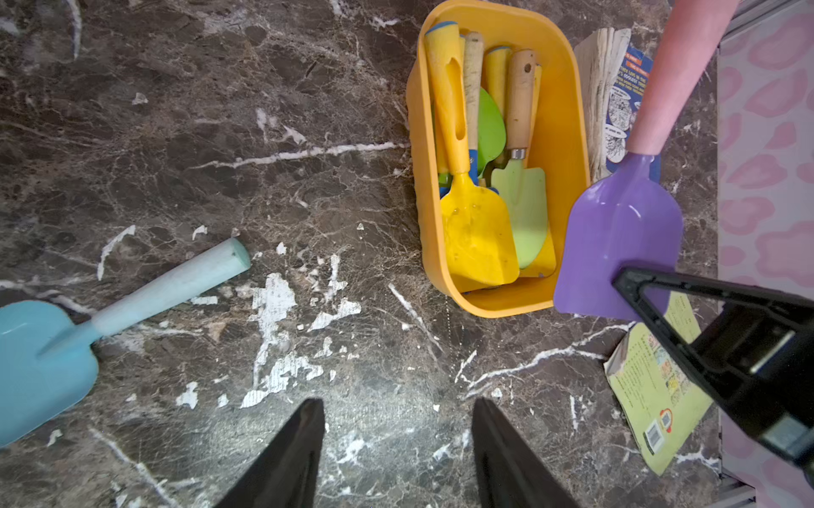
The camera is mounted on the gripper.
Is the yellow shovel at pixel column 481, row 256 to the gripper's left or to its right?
right
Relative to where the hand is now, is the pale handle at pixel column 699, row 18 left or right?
right
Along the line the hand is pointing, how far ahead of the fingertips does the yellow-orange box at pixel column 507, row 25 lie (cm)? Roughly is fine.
25
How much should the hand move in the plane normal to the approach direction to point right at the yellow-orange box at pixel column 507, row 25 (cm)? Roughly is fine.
right 10, up 14
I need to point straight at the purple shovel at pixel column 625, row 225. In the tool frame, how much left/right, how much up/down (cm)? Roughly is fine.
right 15, up 2
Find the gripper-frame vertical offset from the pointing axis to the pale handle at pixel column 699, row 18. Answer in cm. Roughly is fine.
up 12
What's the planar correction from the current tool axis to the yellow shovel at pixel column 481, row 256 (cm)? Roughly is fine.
right 8, down 3
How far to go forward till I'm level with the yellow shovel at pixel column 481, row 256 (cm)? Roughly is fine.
17
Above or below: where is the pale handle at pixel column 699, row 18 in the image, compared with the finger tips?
above
